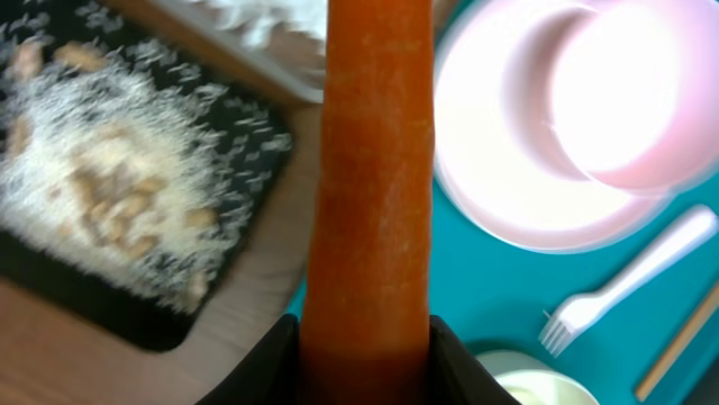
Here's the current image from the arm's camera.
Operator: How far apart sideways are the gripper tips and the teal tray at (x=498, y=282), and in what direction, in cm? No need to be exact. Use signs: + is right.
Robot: 11
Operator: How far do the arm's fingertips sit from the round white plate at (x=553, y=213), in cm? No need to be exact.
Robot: 22
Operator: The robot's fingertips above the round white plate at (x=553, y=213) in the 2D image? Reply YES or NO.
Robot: NO
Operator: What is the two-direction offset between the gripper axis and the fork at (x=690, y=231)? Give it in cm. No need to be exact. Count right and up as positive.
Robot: (25, -6)
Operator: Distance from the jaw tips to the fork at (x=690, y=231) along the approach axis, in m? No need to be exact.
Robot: 0.16
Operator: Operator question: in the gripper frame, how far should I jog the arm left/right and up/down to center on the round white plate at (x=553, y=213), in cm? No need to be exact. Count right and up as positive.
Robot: (14, -5)
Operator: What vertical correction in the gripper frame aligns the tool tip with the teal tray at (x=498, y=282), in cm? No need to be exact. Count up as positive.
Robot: -10
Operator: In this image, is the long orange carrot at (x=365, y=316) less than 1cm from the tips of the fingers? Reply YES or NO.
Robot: NO
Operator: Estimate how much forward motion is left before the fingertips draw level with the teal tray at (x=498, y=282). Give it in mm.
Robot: 152
